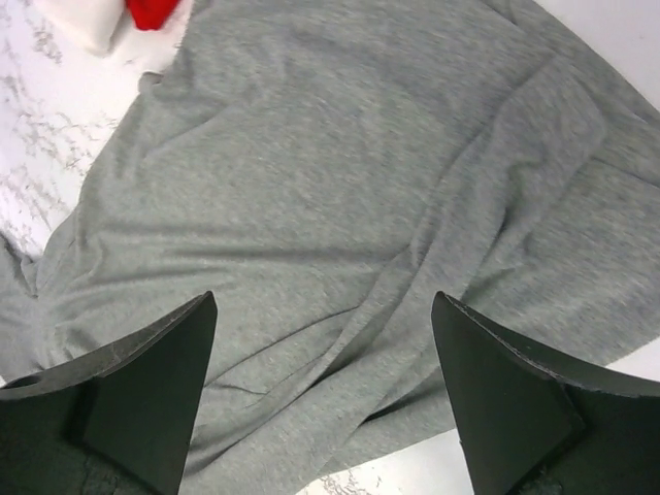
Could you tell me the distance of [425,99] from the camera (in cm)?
23.7

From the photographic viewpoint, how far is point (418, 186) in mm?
247

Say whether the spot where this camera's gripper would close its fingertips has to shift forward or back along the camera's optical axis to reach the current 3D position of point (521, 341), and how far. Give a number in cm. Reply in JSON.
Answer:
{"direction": "back", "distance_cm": 5.2}

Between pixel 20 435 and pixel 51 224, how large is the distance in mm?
481

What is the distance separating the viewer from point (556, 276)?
8.62 inches

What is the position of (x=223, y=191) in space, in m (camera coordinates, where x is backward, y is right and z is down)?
(-0.320, -0.083, -0.046)

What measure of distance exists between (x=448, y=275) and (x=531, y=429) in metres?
0.17

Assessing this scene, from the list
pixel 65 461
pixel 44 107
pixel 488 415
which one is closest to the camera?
pixel 65 461

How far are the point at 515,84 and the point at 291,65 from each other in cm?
14.4

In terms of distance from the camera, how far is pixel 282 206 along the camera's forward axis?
0.30 meters

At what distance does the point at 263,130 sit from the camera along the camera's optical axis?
11.57 inches

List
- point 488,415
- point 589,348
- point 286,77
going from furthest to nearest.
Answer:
point 286,77 → point 589,348 → point 488,415

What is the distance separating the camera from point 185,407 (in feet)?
0.38

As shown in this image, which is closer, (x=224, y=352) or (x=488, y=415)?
(x=488, y=415)

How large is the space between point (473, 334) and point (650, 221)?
153 mm

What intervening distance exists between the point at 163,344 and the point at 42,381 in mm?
30

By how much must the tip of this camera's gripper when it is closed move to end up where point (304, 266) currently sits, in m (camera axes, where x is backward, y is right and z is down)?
(-0.146, -0.015, -0.008)

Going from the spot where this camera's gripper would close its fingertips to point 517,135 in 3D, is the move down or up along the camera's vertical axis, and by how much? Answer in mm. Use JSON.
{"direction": "up", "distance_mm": 80}

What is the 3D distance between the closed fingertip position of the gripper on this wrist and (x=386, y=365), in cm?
12.7

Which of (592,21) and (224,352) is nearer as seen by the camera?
(592,21)

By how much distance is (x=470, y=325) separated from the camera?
11.1 cm

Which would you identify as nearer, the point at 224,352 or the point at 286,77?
the point at 286,77

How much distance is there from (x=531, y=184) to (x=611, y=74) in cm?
6.2

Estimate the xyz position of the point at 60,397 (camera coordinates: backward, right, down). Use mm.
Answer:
(-64, -43, 24)

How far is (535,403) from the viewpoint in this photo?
2.98 inches

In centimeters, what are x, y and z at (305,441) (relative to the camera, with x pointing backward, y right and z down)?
(-30.7, -1.7, 14.8)

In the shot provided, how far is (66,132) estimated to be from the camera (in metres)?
0.41
